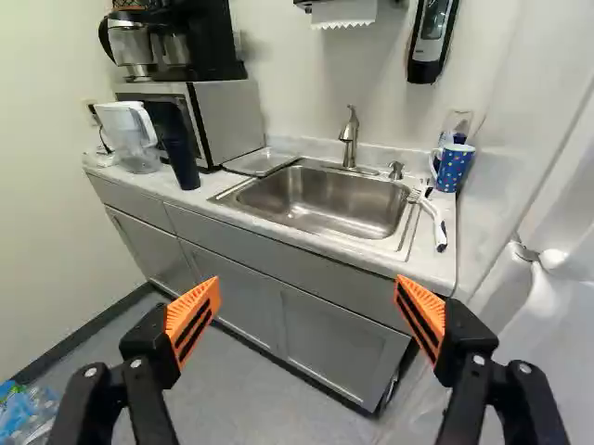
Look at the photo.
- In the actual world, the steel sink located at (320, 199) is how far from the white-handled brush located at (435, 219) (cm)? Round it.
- Around 49 cm, point to point.
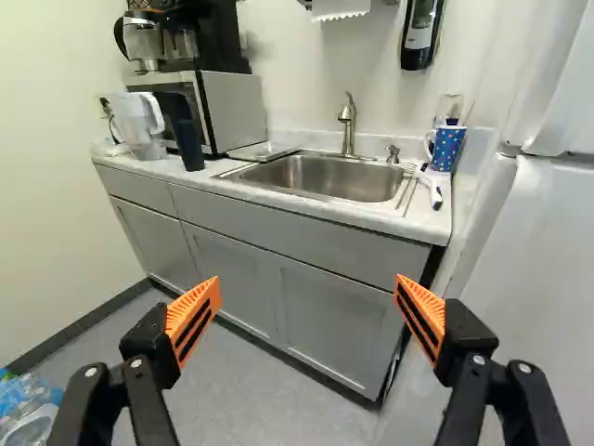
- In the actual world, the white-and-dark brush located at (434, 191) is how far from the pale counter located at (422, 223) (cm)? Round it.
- Around 16 cm, point to point.
